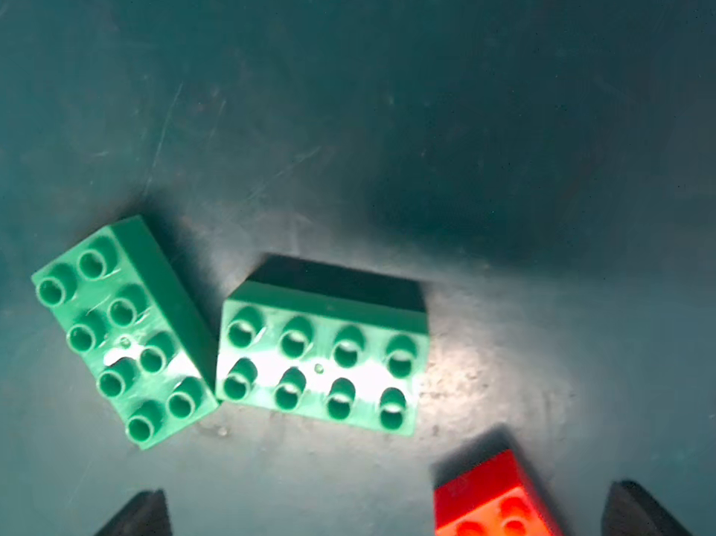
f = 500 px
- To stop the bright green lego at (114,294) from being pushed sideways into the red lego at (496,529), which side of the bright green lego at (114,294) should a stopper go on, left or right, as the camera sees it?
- Right.
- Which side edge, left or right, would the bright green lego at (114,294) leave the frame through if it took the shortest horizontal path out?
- Left.
